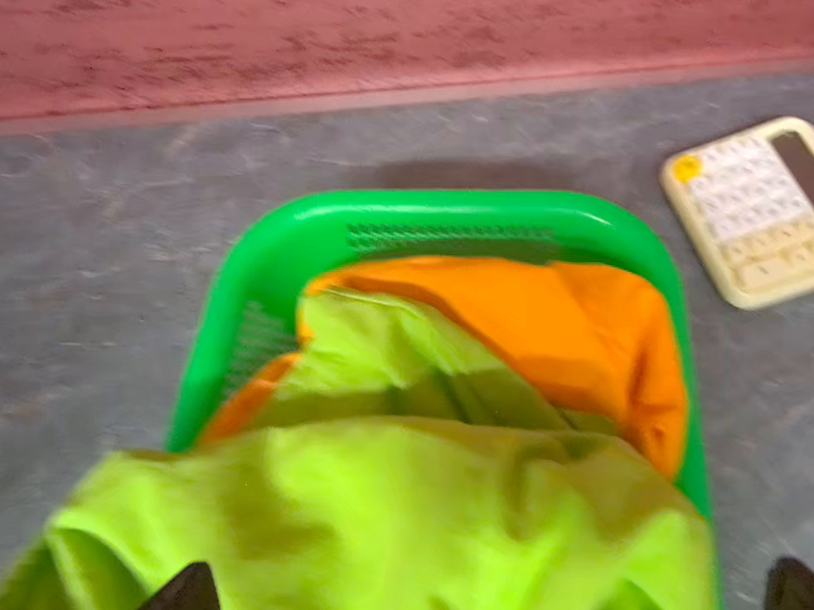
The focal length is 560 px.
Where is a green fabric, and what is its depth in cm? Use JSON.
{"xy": [461, 564], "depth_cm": 18.9}
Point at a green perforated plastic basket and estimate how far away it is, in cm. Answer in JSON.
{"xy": [322, 233], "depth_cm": 34.7}
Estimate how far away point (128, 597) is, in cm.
20.4
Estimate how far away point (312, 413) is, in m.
0.26
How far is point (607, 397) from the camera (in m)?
0.26
